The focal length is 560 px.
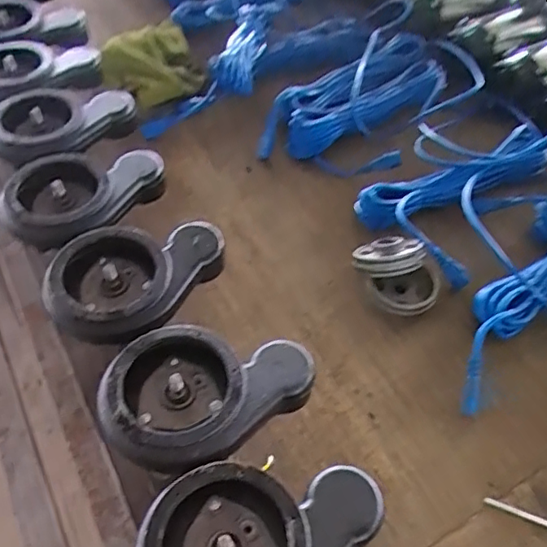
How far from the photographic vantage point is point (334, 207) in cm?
86.6

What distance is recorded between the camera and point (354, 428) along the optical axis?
62.8cm

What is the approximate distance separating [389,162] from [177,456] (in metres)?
0.623

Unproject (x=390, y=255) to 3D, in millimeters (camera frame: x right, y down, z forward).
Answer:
(154, -23, 736)

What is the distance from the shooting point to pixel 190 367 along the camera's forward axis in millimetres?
487

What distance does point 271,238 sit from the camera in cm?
81.9

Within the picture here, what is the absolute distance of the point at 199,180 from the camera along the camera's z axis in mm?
872

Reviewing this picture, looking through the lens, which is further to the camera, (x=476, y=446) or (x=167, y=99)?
(x=167, y=99)

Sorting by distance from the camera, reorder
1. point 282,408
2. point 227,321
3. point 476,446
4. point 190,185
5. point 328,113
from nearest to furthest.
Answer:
point 282,408, point 476,446, point 227,321, point 190,185, point 328,113

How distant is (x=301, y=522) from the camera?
0.378 meters

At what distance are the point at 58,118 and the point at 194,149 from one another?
0.927 ft

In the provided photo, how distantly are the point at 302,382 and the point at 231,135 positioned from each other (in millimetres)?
614

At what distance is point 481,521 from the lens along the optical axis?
56.9 cm

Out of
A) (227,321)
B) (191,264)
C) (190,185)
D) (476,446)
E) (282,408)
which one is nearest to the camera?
(282,408)

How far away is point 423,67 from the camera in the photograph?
3.515 ft

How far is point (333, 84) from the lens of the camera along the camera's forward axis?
1001 mm

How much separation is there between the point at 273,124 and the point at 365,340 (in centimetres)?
41.7

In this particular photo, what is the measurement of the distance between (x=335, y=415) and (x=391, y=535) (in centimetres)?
13.6

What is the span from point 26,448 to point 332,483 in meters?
0.364

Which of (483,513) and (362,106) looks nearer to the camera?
(483,513)

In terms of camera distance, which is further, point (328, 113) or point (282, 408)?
point (328, 113)

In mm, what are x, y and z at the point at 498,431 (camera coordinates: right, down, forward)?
(254, 178, 629)

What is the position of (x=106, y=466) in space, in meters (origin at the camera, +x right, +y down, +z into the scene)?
(-0.177, 0.204, 0.591)
